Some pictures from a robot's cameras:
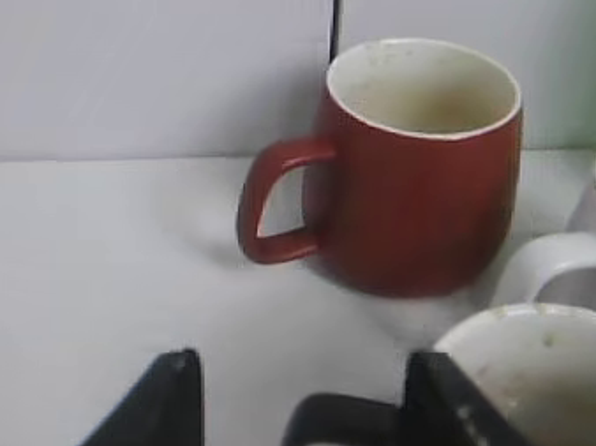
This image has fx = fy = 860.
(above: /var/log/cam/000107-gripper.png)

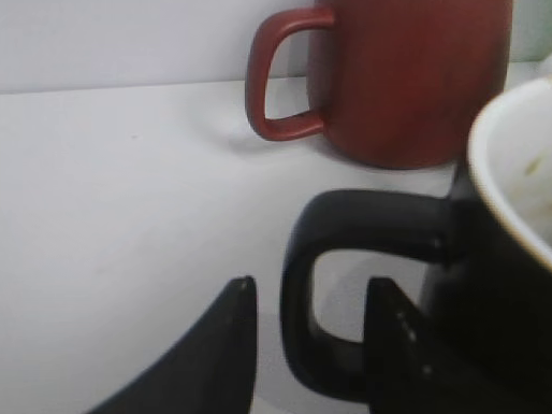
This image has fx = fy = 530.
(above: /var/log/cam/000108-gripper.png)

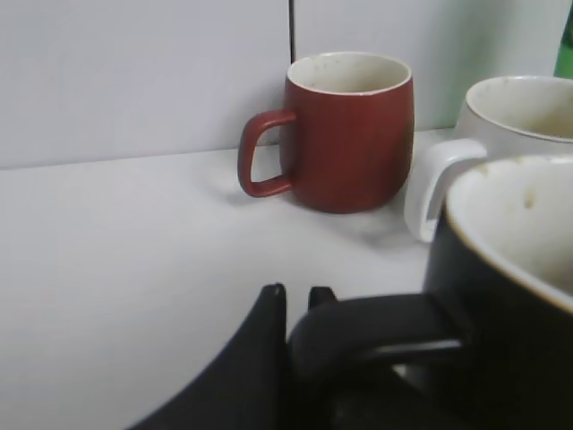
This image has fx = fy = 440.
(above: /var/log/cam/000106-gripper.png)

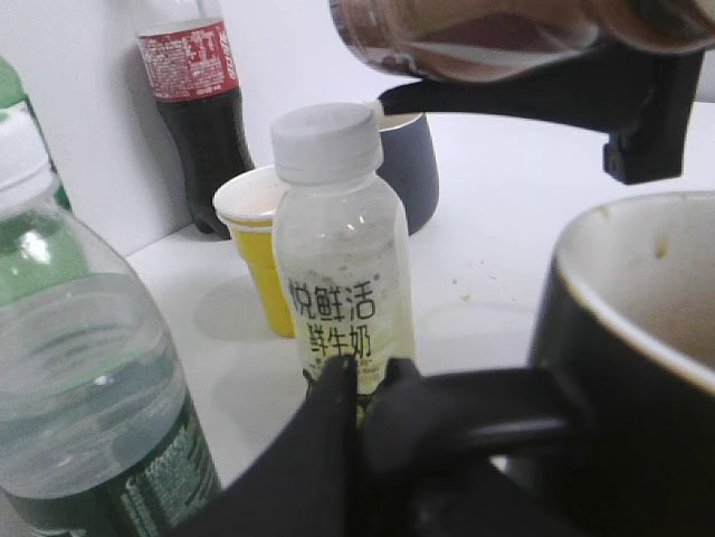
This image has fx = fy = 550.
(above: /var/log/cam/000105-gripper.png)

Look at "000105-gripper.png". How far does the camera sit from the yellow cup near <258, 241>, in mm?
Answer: 286 millimetres
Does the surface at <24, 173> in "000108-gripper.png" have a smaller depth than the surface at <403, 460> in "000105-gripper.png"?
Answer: nope
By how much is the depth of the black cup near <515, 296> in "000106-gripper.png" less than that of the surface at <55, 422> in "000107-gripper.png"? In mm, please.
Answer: 249 millimetres
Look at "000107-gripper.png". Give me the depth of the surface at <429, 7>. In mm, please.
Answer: 409 millimetres
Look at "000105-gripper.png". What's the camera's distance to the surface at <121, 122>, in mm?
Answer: 419 millimetres
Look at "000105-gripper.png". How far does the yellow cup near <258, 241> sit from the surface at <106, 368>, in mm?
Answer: 142 millimetres
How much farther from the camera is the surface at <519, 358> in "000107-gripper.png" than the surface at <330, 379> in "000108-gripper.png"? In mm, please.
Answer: 130 millimetres
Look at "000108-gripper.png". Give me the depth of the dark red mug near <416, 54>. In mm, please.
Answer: 196 millimetres
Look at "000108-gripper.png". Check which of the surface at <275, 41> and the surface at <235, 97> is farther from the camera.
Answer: the surface at <235, 97>
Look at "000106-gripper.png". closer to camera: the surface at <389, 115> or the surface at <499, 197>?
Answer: the surface at <499, 197>
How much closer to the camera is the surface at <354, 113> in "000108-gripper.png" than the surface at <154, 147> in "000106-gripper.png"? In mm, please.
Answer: 146 millimetres
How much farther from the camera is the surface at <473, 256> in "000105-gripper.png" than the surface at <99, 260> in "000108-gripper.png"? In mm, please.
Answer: 185 millimetres
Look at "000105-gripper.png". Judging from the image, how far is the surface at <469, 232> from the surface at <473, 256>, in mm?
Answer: 36 millimetres
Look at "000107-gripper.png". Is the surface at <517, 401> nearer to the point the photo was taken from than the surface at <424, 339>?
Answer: yep
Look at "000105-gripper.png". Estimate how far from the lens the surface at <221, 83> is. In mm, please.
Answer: 398 millimetres
